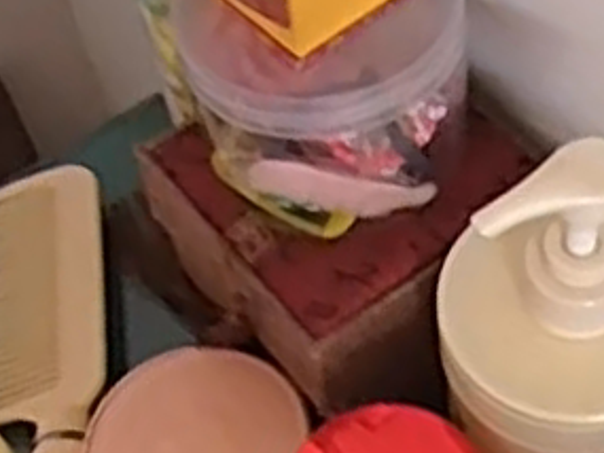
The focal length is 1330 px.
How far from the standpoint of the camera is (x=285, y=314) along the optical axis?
40.4 cm

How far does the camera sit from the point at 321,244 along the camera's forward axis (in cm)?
41.0

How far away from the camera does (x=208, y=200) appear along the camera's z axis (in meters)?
0.427

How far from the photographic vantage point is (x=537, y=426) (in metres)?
0.370

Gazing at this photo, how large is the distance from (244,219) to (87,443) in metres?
0.091

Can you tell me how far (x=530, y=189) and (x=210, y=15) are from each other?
0.118 metres

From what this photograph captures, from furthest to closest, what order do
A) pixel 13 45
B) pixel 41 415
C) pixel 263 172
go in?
pixel 13 45 → pixel 41 415 → pixel 263 172

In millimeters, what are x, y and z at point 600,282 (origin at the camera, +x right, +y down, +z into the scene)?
(81, 15, 354)

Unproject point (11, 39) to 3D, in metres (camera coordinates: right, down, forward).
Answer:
(-0.197, -0.129, 0.941)

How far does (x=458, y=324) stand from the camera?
383 millimetres

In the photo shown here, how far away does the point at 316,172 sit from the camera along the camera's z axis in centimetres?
39.8

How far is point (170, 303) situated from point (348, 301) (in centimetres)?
12.5

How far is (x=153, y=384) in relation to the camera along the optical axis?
1.464 ft

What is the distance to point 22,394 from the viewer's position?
1.572 ft

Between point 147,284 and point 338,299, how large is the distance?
13.6 cm

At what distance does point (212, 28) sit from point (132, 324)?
0.558 ft

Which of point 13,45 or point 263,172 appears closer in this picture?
point 263,172

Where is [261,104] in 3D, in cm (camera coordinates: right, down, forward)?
(-1.1, -3.4, 37.6)

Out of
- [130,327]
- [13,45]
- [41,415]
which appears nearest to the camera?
[41,415]

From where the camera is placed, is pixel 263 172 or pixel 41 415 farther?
pixel 41 415

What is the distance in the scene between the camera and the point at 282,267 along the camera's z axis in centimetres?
41.2

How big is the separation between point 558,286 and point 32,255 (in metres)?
0.236
